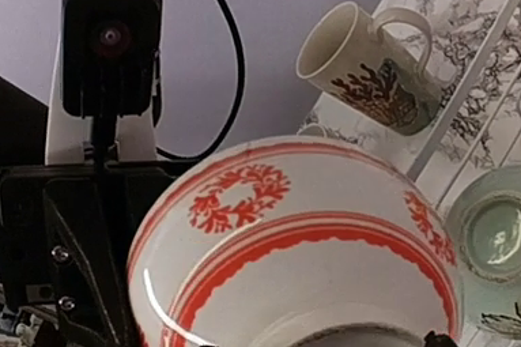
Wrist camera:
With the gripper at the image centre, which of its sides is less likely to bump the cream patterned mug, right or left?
left
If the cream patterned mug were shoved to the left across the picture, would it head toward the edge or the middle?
the middle
